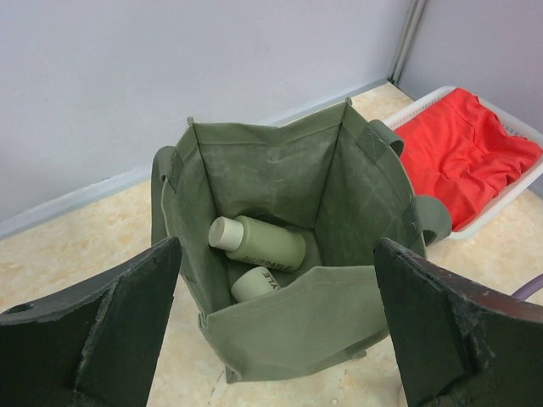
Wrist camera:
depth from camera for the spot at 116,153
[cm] 66.5 centimeters.
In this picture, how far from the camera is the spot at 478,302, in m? About 0.078 meters from the camera.
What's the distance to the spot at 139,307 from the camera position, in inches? 4.2 inches, roughly.
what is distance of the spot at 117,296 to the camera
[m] Around 0.092 meters.
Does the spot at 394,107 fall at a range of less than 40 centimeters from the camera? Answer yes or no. No.
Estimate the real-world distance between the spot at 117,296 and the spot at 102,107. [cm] Estimated: 58.7 centimeters.
